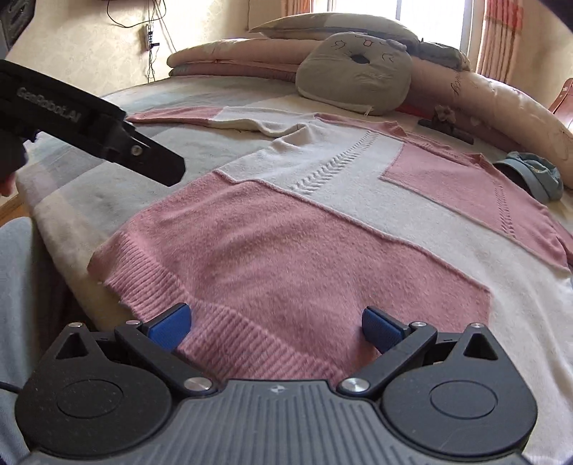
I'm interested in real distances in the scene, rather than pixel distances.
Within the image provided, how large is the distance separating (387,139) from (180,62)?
1.254 m

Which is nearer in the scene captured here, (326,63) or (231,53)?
(326,63)

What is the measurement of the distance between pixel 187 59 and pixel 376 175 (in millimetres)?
1295

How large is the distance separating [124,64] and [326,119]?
175.9cm

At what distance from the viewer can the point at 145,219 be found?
212 millimetres

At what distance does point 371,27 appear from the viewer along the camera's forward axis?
2.154 ft

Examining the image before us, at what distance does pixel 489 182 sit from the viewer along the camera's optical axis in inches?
13.11

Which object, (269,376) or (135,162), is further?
(269,376)

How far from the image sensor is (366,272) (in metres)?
0.180

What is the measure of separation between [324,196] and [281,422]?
223 mm

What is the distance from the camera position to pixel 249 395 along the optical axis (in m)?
0.053

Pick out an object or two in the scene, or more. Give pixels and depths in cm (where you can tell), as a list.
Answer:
- blown-out window (425, 14)
- sweater (323, 229): 21.1 cm

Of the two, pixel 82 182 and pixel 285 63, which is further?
pixel 285 63

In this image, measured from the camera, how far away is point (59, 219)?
228 millimetres

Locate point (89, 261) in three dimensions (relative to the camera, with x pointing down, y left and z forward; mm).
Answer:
(13, 158, 186)

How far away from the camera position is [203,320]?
14.7 cm

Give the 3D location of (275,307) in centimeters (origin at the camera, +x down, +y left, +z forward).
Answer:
(3.6, 0.1, 15.7)

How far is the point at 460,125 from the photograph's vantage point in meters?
0.632
